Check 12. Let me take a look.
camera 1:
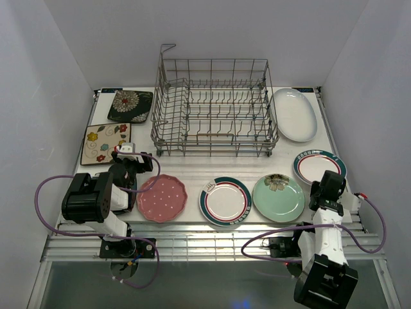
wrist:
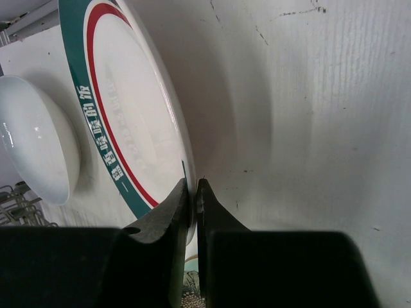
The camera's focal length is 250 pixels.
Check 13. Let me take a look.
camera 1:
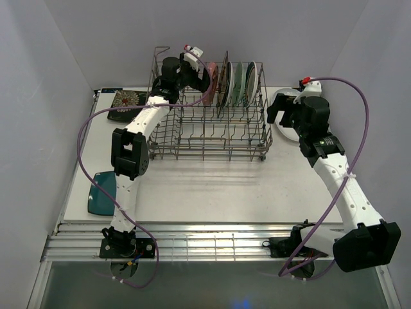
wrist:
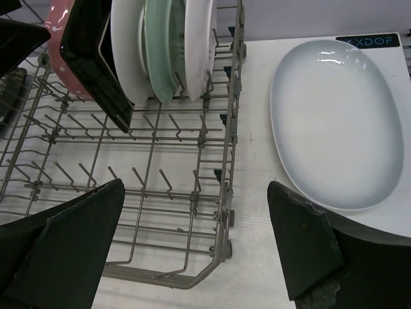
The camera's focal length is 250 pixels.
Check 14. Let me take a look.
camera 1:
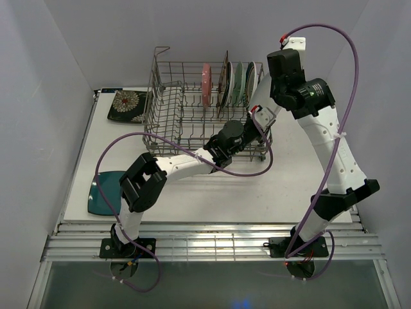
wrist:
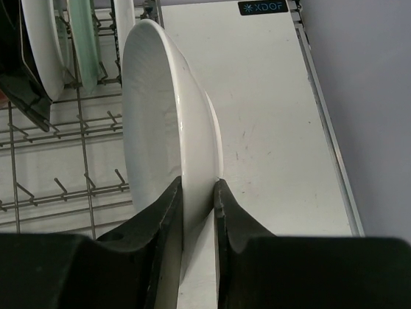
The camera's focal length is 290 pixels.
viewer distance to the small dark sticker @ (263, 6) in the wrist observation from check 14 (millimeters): 616
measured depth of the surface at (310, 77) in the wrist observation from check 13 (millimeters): 466
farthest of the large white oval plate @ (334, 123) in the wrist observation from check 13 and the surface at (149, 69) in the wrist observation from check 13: large white oval plate @ (334, 123) in the wrist observation from check 13
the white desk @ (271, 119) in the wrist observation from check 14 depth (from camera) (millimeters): 567
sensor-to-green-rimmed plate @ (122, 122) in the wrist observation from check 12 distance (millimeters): 229
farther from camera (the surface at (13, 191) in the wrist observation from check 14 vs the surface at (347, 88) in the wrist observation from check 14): surface at (347, 88) in the wrist observation from check 14
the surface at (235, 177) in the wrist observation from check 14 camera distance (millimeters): 537
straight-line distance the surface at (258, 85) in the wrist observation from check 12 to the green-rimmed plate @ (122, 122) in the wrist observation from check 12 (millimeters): 138
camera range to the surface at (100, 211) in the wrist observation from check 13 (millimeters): 116
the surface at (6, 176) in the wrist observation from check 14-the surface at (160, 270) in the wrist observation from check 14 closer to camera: surface at (160, 270) in the wrist observation from check 14
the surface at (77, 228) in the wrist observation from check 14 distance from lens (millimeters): 480
